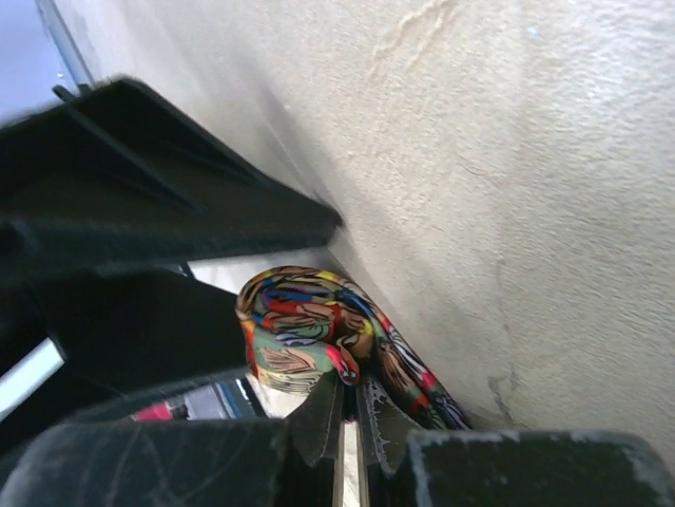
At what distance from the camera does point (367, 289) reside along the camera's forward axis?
0.14 meters

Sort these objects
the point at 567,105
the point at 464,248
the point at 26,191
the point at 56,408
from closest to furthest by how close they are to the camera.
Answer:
the point at 567,105
the point at 464,248
the point at 26,191
the point at 56,408

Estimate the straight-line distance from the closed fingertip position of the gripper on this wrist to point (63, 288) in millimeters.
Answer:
102

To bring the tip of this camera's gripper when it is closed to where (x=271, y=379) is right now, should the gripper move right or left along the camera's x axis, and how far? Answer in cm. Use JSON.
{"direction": "left", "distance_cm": 2.5}

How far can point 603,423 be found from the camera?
0.08m

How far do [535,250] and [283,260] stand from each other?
127 millimetres

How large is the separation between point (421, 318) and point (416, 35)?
0.224ft

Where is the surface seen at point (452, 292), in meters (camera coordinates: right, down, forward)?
(0.027, 0.009, 0.106)

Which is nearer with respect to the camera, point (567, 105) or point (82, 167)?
point (567, 105)

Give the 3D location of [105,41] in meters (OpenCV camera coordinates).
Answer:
(-0.181, -0.165, 0.366)

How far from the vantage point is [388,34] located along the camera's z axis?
0.308 feet

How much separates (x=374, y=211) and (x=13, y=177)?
0.09 metres

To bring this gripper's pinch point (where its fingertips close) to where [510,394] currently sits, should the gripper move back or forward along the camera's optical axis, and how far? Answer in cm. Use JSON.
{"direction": "back", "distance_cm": 4.5}

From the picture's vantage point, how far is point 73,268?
114 mm

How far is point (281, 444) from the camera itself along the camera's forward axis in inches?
1.60

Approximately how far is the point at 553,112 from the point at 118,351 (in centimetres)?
15.5

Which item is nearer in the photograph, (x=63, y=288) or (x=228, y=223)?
(x=228, y=223)

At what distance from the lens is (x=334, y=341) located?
13.5cm

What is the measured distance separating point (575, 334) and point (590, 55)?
0.05 meters

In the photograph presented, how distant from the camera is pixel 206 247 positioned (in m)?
0.12

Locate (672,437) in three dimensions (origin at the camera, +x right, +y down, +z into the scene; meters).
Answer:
(0.054, 0.030, 0.070)

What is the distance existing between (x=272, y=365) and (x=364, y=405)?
0.04 metres

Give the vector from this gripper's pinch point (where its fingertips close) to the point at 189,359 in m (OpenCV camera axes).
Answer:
(-0.057, 0.000, 0.020)

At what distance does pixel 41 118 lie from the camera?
12.3 centimetres

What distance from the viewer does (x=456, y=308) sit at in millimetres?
107

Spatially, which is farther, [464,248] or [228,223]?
[228,223]

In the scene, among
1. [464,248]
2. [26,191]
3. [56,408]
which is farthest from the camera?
[56,408]
